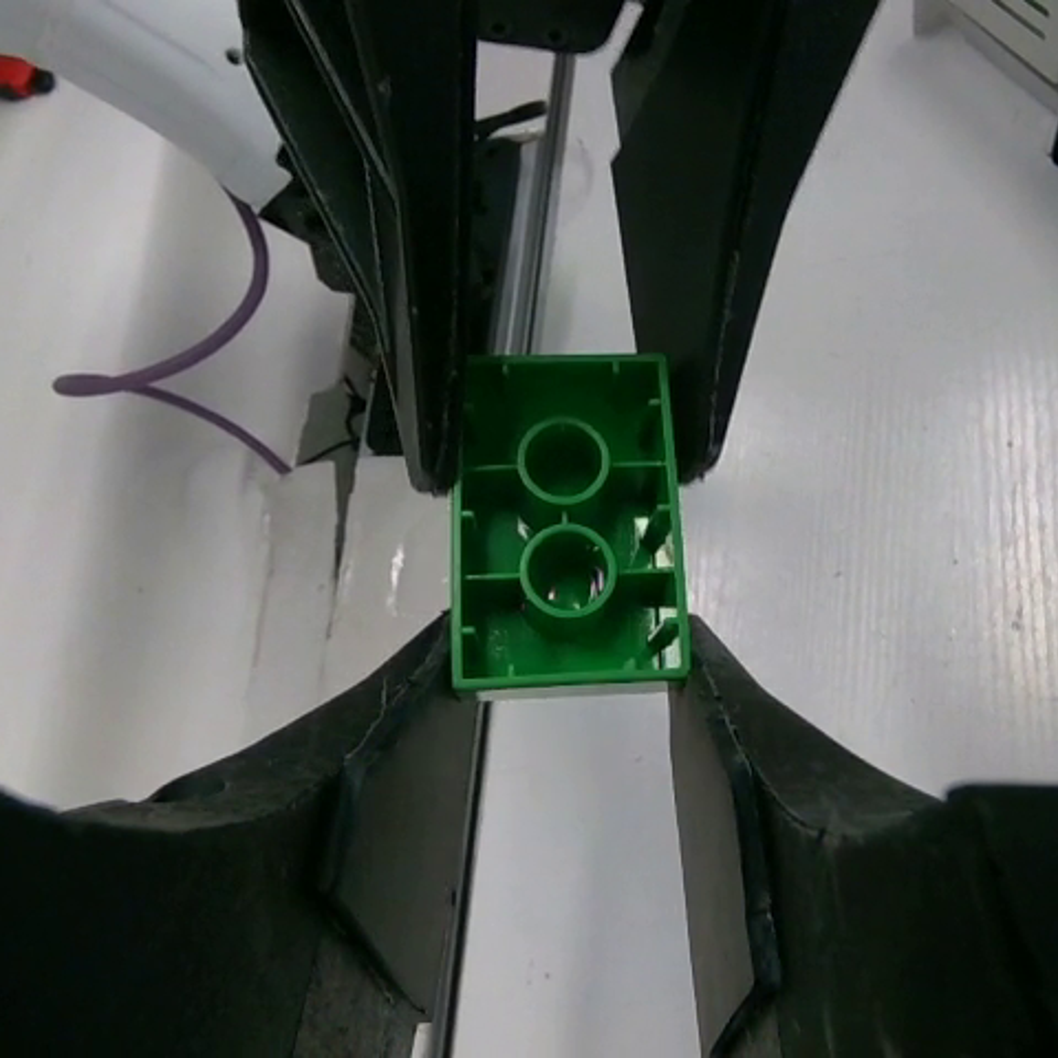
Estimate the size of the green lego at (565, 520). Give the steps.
Real span ≈ 4.8 cm
Opposite edges: (559, 355), (573, 687)
Span in pixels = √((573 - 559)² + (687 - 355)²) = 332 px
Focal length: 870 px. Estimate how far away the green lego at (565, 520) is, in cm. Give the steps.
Depth = focal length × real span / span in pixels = 870 × 4.8 / 332 = 12.6 cm
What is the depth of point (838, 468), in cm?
41.1
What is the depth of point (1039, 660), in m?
0.36
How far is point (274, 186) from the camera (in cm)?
37.0
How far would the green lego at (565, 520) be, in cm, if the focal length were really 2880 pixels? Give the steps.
Depth = focal length × real span / span in pixels = 2880 × 4.8 / 332 = 41.6 cm
